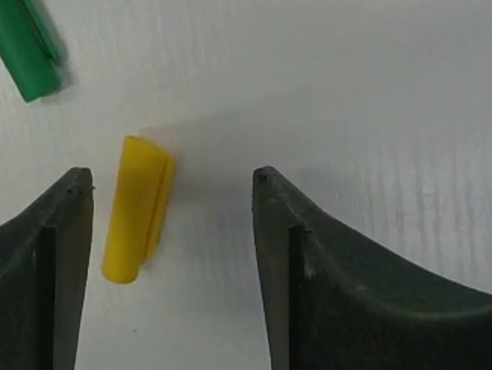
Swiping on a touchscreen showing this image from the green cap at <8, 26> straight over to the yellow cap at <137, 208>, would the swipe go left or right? Right
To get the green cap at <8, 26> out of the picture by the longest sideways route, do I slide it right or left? Right
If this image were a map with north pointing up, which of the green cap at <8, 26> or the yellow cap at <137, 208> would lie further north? The green cap
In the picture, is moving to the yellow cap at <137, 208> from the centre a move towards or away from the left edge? Towards
